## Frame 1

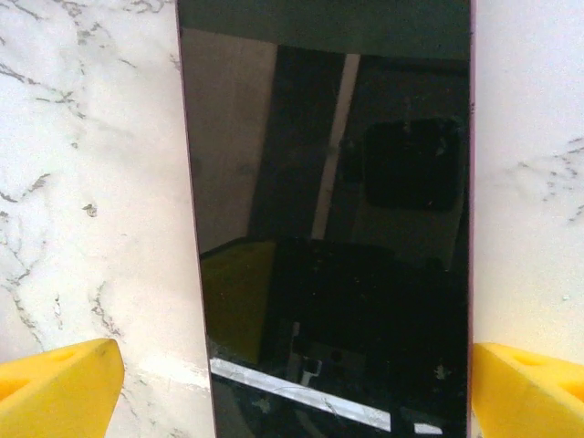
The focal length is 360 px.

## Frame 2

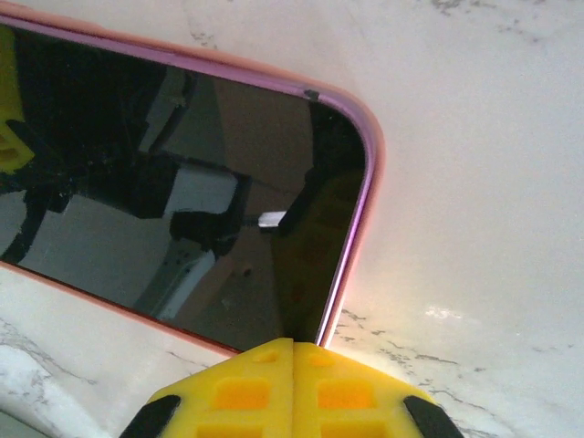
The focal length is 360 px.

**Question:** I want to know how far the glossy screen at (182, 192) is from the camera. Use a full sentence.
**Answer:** The estimated depth of the glossy screen at (182, 192) from the camera is 9.1 centimetres.

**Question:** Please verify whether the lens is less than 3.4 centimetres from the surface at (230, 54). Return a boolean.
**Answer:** false

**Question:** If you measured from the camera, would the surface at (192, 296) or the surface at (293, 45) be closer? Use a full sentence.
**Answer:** When the surface at (192, 296) and the surface at (293, 45) are compared by distance to the camera, the closer is the surface at (293, 45).

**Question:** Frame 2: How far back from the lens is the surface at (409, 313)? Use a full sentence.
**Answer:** Relative to the camera, the surface at (409, 313) sits at a depth of 8.8 centimetres.

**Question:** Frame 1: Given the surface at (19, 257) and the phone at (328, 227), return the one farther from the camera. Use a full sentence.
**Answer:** When the surface at (19, 257) and the phone at (328, 227) are compared by camera distance, the farther is the surface at (19, 257).

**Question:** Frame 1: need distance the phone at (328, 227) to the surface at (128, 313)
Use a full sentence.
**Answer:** The segment joining the phone at (328, 227) and the surface at (128, 313) has a length of 7.7 centimetres.

